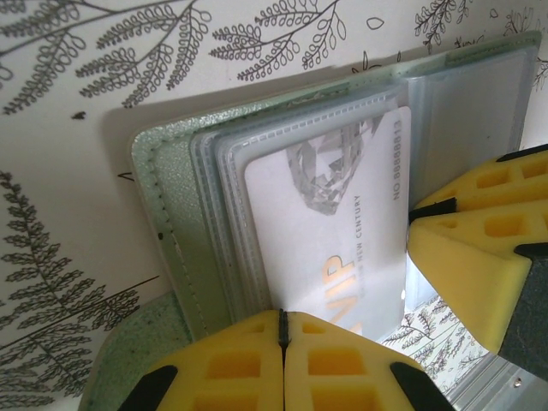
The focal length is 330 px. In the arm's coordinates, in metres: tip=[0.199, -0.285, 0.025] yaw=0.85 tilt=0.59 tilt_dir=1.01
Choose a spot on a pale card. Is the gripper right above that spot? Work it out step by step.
Pale card: at (325, 241)
Going straight down, the gripper lands at: (261, 306)
Offset right in the picture ≈ 0.015 m
Offset up in the picture ≈ 0.022 m
Picture right, in the arm's axes = (cos(yaw), sin(yaw)) = (cos(0.85), sin(0.85)) = (0.660, 0.751)
Picture up, in the arm's axes = (-sin(yaw), cos(yaw)) = (-0.751, 0.660)
Move = offset right × picture right + offset up × picture up = 0.015 × (0.660, 0.751) + 0.022 × (-0.751, 0.660) = (-0.007, 0.026) m
New position = tip + move = (0.199, -0.285) + (-0.007, 0.026) = (0.192, -0.259) m
Distance to move = √((-0.007)² + 0.026²) = 0.027 m
Lined up (within 0.02 m)? 0.027 ≥ 0.02, so no
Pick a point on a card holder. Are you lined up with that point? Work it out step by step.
Card holder: at (167, 197)
Going straight down, the gripper lands at: (261, 306)
Offset right in the picture ≈ -0.025 m
Offset up in the picture ≈ 0.042 m
Picture right, in the arm's axes = (cos(yaw), sin(yaw)) = (cos(0.85), sin(0.85)) = (0.660, 0.751)
Picture up, in the arm's axes = (-sin(yaw), cos(yaw)) = (-0.751, 0.660)
Move = offset right × picture right + offset up × picture up = -0.025 × (0.660, 0.751) + 0.042 × (-0.751, 0.660) = (-0.048, 0.009) m
New position = tip + move = (0.199, -0.285) + (-0.048, 0.009) = (0.151, -0.276) m
Distance to move = √((-0.048)² + 0.009²) = 0.049 m
Lined up (within 0.02 m)? 0.049 ≥ 0.02, so no
